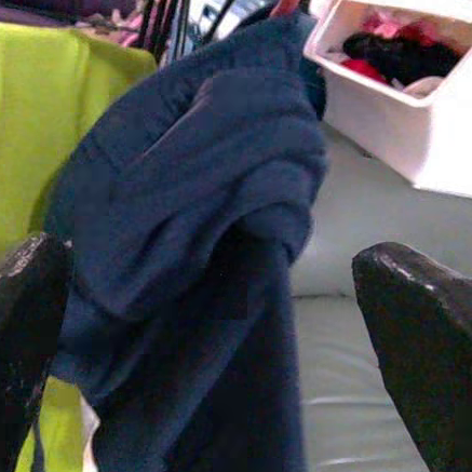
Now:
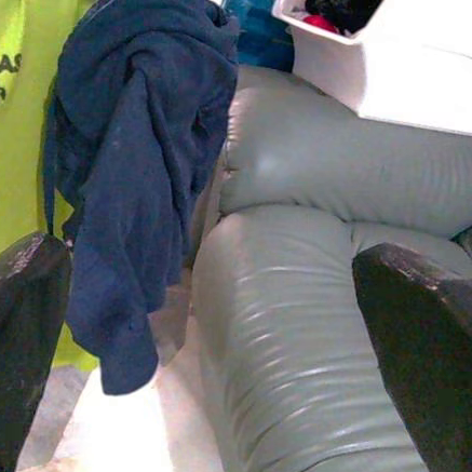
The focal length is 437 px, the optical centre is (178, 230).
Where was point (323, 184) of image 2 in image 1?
hidden
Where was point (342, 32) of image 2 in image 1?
[392, 83]
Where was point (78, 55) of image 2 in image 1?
[87, 182]
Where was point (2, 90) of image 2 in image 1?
out of view
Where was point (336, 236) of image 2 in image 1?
hidden
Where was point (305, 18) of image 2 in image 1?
[343, 62]
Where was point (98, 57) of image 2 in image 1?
[124, 188]
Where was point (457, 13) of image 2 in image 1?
out of view
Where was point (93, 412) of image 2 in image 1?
out of view
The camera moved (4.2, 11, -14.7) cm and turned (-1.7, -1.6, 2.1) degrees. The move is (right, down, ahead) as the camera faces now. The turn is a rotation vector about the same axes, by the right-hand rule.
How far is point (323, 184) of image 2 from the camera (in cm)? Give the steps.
Same point in image 1: hidden, so can't triangulate
Depth by eye ≈ 73.4 cm
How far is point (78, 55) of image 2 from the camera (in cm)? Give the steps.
Same point in image 1: (87, 182)
Lens distortion: small
With the camera's turn undone = (87, 182) rotated by (1.7, 1.6, -2.1) degrees = (97, 172)
Parallax in y = 172 - 55 = 117 px
Pixels from centre = 172 - 230 = -58 px
Depth = (focal length × move down - pixels from centre × move ahead) / parallax = (437 × 11 - (-58) × (-14.7)) / 117 = (4807 - 852.6) / 117 = 3954.4 / 117 = 33.8 cm
